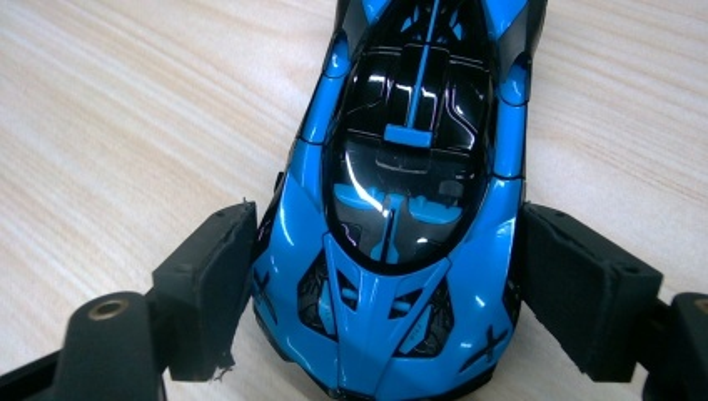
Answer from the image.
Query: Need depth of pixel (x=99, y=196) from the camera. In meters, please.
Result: Looks like 0.129 meters.
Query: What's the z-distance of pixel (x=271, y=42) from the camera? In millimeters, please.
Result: The depth is 149 millimeters.
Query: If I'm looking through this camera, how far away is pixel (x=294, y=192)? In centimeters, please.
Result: Estimated at 8.5 centimeters.
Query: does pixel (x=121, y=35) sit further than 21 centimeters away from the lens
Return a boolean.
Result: false
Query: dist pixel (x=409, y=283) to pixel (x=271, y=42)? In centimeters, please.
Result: That's roughly 11.9 centimeters.
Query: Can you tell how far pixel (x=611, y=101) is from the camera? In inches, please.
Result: It's about 5.1 inches away.
